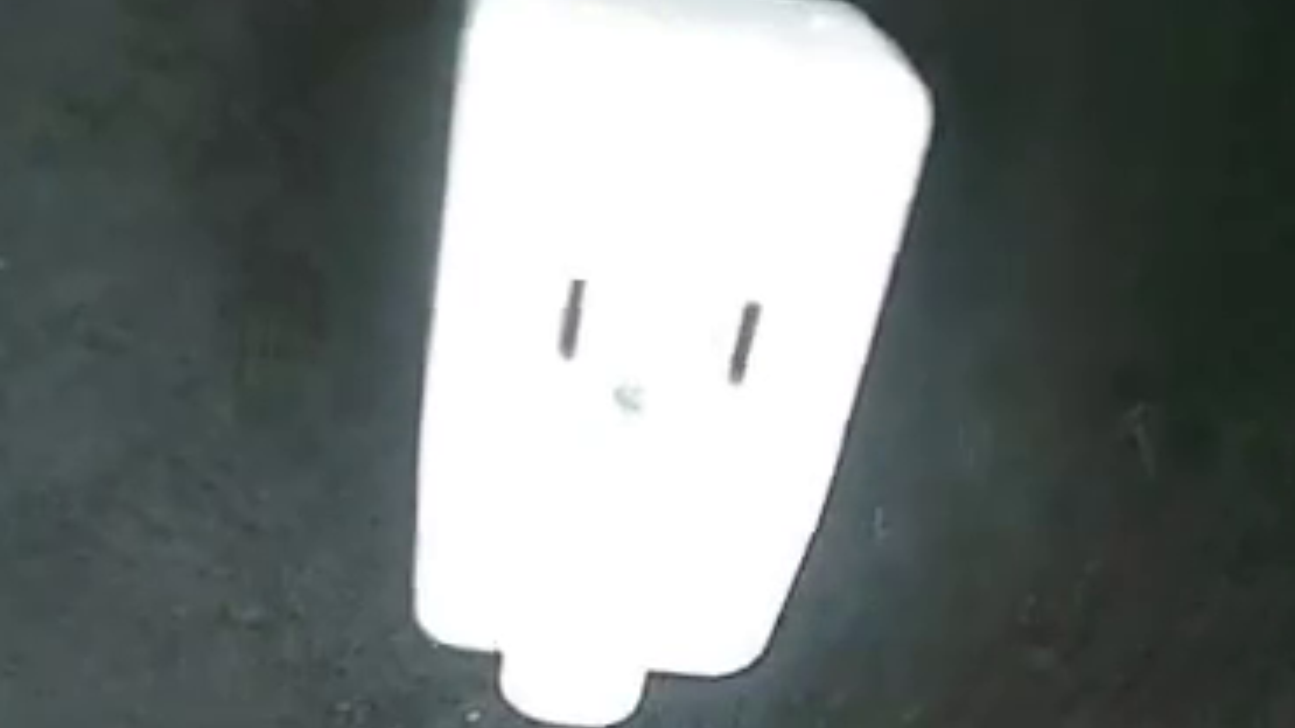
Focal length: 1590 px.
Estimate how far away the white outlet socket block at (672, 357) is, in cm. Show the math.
True size ≈ 3.1 cm
Edge pixels: (435, 318), (856, 388)
Apparent size = √((856 − 435)² + (388 − 318)²) = 427 px
Distance from the camera = focal length × true size / apparent size = 1590 × 3.1 / 427 = 11.5 cm
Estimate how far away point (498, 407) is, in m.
0.116
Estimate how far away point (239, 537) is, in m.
0.141
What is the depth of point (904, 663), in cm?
15.1
